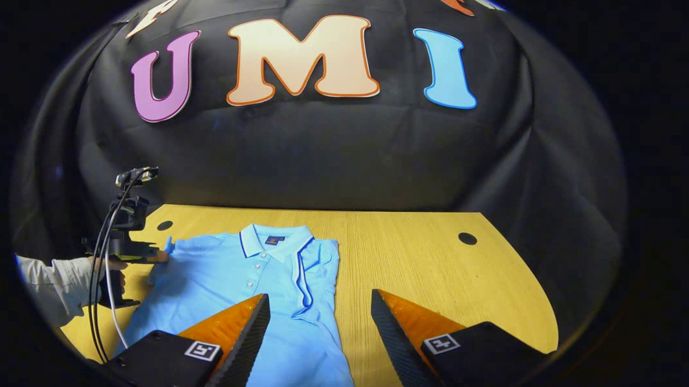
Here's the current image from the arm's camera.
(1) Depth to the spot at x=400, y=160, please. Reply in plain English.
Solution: It's 52.6 cm away.
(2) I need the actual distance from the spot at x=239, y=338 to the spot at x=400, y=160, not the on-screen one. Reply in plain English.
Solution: Estimated: 53.1 cm.
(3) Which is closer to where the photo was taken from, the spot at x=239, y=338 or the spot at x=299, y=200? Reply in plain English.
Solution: The spot at x=239, y=338 is nearer the lens.
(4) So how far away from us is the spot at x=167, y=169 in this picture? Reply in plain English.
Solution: 46.0 cm or so.
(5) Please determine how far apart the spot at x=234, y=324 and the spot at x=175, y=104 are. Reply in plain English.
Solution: Around 58.3 cm.
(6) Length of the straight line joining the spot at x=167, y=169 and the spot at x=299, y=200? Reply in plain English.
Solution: Around 44.6 cm.
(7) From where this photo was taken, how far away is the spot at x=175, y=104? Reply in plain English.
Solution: Depth: 35.2 cm.
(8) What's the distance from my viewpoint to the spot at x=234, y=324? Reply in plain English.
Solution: 8.0 cm.
